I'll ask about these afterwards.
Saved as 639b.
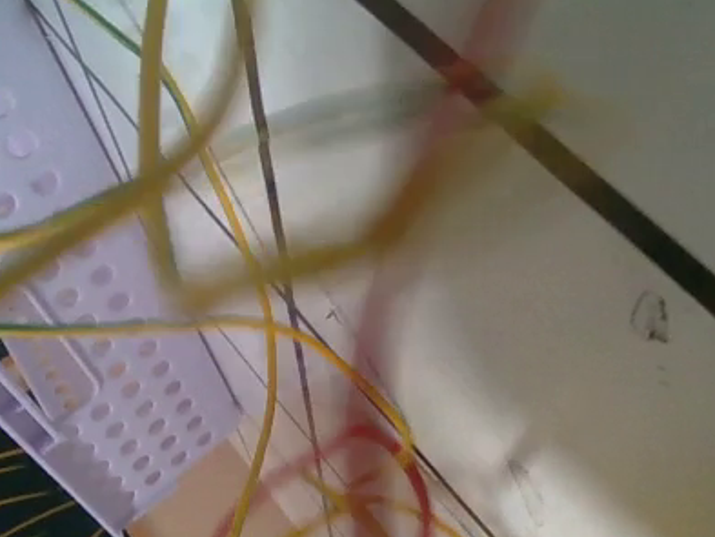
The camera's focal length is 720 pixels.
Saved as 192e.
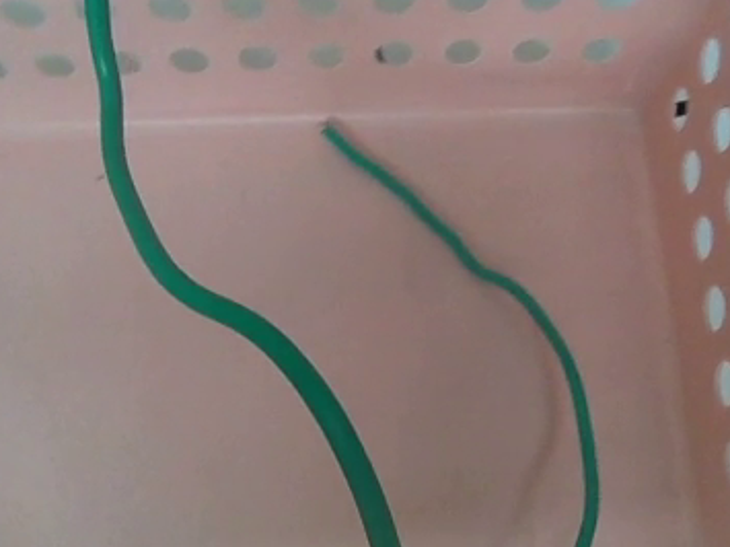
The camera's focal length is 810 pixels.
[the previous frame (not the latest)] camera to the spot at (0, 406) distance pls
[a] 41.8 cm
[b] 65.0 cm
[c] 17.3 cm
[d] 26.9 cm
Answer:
d
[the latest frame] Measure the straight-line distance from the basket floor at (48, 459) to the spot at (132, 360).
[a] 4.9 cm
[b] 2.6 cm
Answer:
b
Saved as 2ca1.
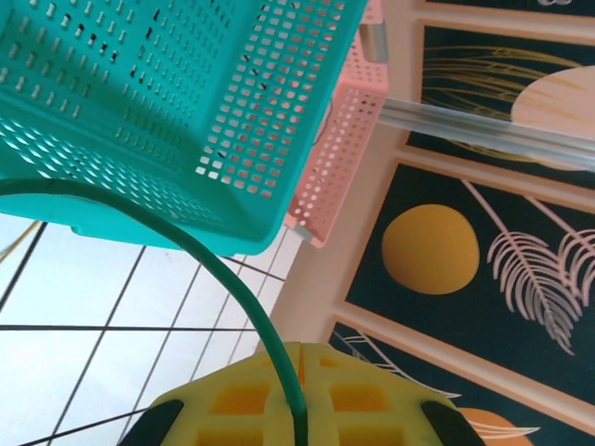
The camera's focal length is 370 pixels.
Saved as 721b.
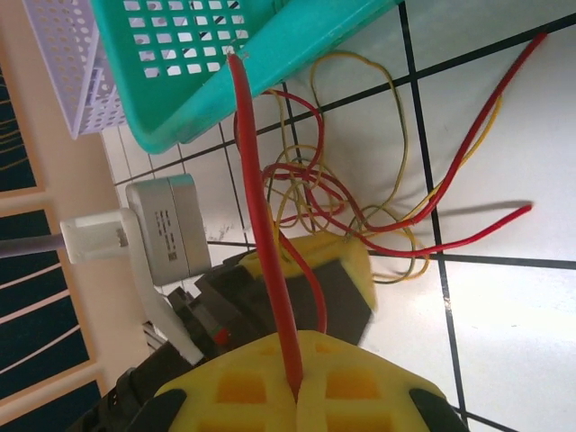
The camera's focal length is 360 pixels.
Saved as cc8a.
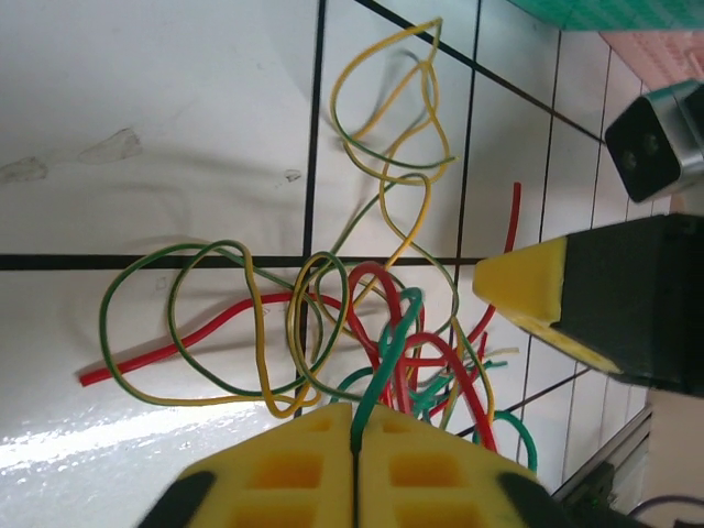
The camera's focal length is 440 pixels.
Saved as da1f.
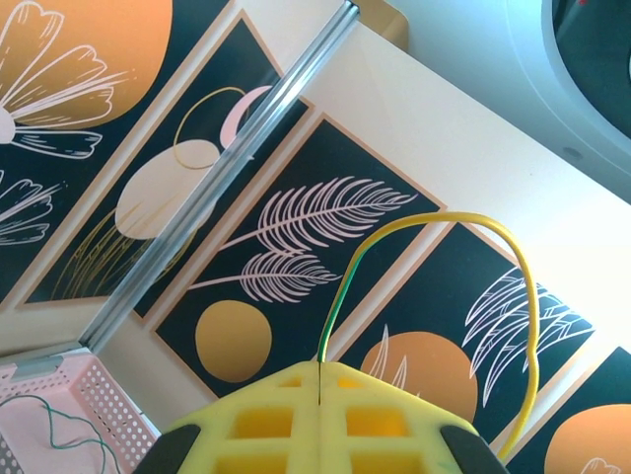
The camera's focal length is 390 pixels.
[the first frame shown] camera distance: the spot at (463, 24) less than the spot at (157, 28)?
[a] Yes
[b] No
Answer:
a
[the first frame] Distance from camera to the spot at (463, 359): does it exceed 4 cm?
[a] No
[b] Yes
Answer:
b
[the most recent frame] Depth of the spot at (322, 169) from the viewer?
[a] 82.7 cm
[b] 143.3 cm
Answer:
a
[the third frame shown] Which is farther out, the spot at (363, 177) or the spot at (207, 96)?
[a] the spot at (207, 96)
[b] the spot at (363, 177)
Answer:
b
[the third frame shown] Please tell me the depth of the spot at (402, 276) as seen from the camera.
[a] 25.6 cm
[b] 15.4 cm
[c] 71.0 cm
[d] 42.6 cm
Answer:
c
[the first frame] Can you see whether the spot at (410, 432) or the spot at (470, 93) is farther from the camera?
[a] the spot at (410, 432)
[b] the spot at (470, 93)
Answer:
a
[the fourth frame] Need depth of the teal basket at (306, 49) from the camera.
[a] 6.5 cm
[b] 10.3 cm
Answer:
b
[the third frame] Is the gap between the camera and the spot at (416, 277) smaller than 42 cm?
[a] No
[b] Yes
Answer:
a
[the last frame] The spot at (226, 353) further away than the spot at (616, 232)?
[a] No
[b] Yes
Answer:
b
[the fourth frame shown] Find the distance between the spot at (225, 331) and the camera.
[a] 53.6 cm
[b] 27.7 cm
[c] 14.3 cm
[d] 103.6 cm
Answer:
c
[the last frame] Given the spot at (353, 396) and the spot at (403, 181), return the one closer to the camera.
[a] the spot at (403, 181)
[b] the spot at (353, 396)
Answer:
b
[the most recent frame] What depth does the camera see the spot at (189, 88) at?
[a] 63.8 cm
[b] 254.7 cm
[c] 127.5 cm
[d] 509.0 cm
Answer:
a
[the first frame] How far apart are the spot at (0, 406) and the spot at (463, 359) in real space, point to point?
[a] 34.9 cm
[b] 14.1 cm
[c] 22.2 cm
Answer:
c
